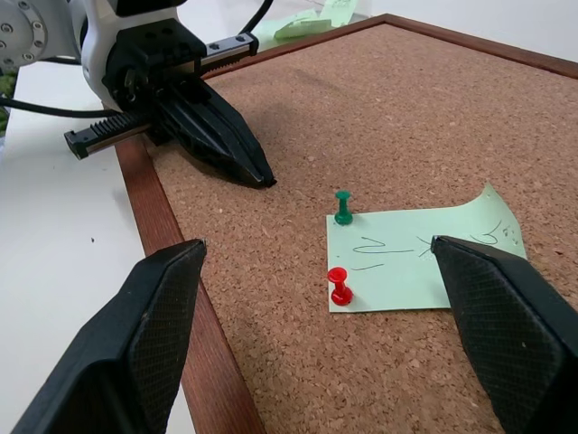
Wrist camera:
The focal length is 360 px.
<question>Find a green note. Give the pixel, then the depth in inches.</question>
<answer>(x=424, y=260), 5.4in</answer>
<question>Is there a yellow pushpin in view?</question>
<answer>no</answer>
